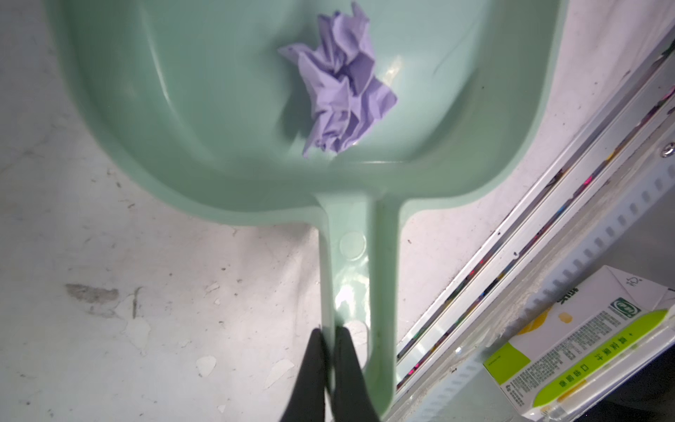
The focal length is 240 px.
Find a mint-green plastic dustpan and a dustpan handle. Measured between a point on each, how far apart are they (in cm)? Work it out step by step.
Mint-green plastic dustpan: pixel (191, 95), depth ~ 8.0 cm
Dustpan handle: pixel (359, 232), depth ~ 8.4 cm
Offset across the image ~ 7.2 cm
Depth offset = 8.4 - 8.0 = 0.4 cm
Straight-line distance = sqrt(offset across the image**2 + depth offset**2) = sqrt(7.2**2 + 0.4**2) = 7.2 cm
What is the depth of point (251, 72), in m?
0.08
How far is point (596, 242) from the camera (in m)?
0.20
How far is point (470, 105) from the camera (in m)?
0.10
